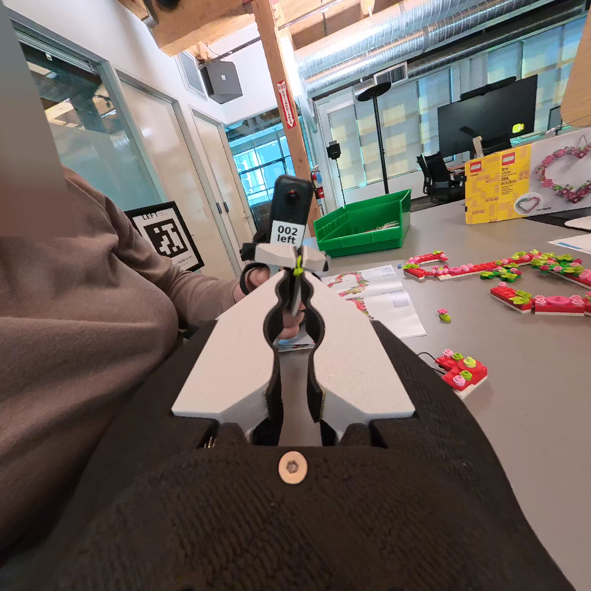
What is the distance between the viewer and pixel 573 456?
0.135 meters

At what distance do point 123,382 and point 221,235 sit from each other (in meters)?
3.542

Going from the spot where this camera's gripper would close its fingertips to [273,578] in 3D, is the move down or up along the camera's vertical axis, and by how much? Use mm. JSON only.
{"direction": "down", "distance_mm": 56}

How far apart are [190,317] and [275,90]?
10.976ft

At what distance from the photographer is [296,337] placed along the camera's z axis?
32.7 centimetres

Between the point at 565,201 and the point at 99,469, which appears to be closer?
the point at 99,469

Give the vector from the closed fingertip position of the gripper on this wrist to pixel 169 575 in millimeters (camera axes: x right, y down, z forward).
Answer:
(-19, 56, -115)

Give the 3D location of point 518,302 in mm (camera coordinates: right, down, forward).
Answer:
(225, 7, 250)

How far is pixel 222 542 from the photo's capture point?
1.61 inches

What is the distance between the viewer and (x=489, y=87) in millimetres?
4737

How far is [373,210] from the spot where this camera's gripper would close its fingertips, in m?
0.751

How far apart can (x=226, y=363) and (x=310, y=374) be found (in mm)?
27

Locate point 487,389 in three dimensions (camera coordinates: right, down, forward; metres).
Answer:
(0.144, 0.070, 0.186)

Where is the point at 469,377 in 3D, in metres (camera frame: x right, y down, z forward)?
(0.129, 0.061, 0.183)

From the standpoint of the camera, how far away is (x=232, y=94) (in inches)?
153.39

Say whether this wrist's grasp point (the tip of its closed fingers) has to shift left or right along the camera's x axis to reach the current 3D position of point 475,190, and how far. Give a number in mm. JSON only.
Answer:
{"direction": "right", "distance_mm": 401}

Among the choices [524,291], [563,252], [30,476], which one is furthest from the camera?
[563,252]

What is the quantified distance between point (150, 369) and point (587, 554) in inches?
13.27

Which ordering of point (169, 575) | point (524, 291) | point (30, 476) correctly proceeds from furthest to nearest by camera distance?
point (524, 291) > point (30, 476) > point (169, 575)

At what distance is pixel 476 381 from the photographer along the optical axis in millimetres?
188

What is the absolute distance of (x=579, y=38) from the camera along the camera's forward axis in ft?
15.327

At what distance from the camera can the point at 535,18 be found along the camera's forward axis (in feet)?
15.136

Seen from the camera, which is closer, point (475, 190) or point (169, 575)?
point (169, 575)

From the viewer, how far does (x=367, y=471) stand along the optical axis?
49mm

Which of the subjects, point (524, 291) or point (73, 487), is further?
point (524, 291)

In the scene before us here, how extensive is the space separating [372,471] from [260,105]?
5.080 metres

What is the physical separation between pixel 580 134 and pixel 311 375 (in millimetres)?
702
